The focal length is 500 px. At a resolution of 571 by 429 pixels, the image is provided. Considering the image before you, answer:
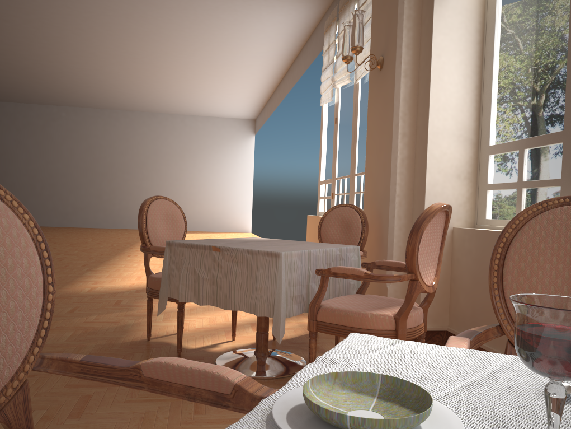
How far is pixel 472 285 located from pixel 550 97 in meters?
1.12

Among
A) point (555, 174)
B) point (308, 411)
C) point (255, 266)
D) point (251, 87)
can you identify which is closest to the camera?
point (308, 411)

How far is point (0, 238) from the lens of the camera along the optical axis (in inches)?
29.1

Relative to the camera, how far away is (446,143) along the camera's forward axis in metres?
3.16

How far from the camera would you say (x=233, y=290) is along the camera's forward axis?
2389mm

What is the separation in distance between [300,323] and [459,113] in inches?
74.5

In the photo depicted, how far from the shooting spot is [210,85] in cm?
1293

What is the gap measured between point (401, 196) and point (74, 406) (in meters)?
2.27

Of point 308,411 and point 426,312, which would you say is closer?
point 308,411

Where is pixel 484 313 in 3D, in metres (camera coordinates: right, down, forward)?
(1.12, 0.56, 2.79)

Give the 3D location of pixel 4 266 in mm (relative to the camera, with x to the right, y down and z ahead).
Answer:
(-417, 78, 734)

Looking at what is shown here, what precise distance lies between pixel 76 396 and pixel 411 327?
153 centimetres

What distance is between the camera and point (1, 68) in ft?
39.5

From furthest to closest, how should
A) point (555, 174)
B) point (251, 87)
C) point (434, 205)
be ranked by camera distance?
point (251, 87), point (555, 174), point (434, 205)

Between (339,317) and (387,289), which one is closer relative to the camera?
(339,317)

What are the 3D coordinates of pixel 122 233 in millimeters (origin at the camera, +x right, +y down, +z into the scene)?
(-4661, 551, 14148)

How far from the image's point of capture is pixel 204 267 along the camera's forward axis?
2.51 meters

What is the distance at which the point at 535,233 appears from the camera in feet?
3.75

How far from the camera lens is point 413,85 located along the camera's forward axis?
331 centimetres

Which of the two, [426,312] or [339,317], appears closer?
[339,317]

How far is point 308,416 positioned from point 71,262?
7.32 metres

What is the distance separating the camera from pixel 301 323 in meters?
3.80

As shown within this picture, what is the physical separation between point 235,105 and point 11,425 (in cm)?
1500
